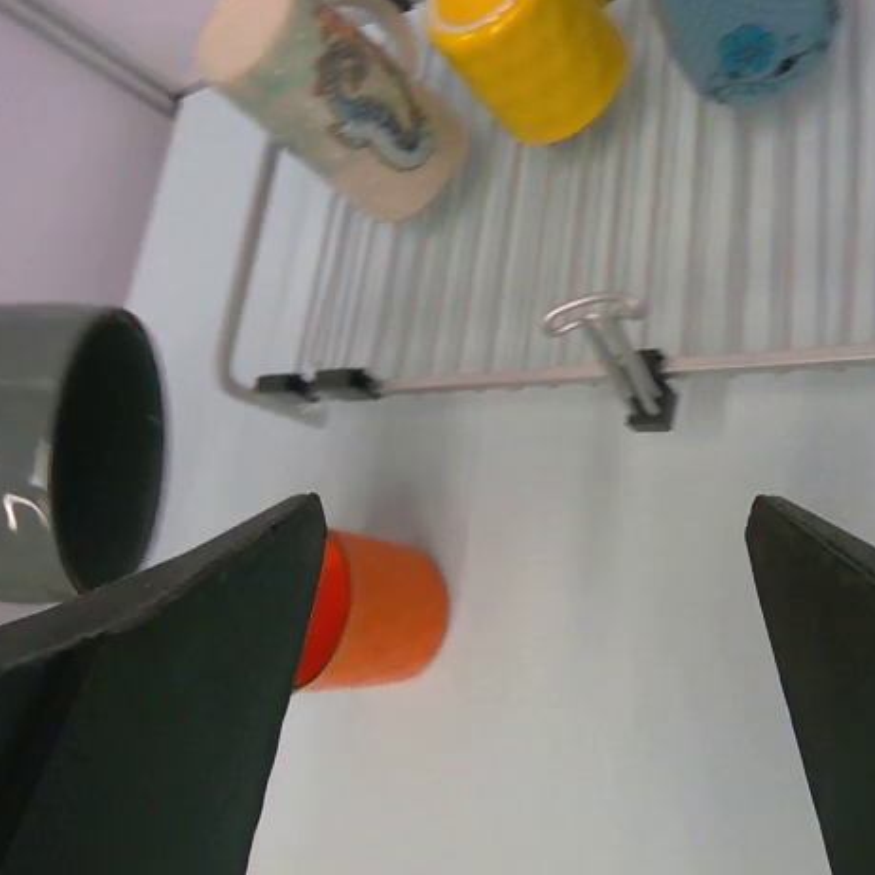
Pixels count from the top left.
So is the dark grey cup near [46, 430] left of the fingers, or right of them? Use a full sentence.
For alignment with the dark grey cup near [46, 430], the direction of travel is left.
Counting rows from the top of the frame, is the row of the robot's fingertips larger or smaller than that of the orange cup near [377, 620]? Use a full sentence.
The row number is smaller for the robot's fingertips.
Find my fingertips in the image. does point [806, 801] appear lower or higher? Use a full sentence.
In the image, point [806, 801] appears lower than the fingertips.
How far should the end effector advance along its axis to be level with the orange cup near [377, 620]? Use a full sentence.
Along the tool axis, the orange cup near [377, 620] sits beyond the tool tip by 0.085 metres.
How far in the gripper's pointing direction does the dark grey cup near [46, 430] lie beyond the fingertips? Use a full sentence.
The fingertips would come level with the dark grey cup near [46, 430] after a forward move of 0.031 metres.
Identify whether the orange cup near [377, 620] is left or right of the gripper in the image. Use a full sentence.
With respect to the fingers, the orange cup near [377, 620] is located on the left.
